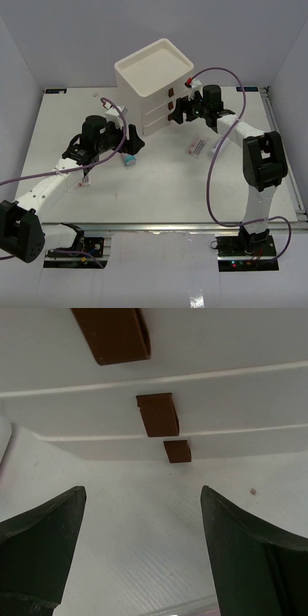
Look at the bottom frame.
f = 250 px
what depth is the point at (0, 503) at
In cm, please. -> 31.0 cm
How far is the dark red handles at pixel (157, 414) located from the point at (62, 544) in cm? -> 8.6 cm
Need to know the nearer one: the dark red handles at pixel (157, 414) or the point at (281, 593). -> the point at (281, 593)
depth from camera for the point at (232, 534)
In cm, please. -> 9.4 cm
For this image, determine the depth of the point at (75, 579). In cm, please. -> 26.6 cm
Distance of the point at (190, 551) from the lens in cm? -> 24.6 cm
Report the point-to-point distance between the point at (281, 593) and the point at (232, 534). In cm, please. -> 3.3 cm
